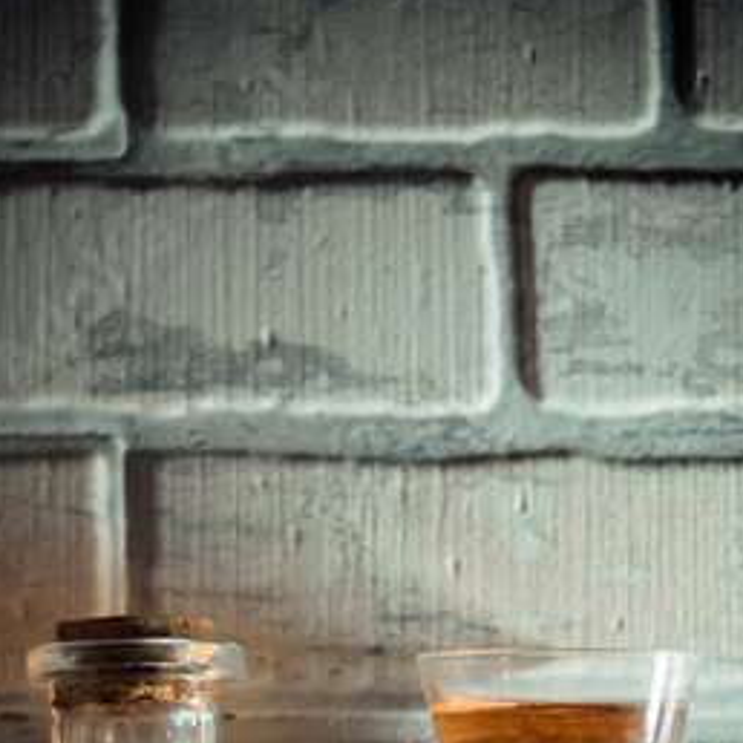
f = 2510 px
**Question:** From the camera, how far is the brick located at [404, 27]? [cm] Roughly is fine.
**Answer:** 71

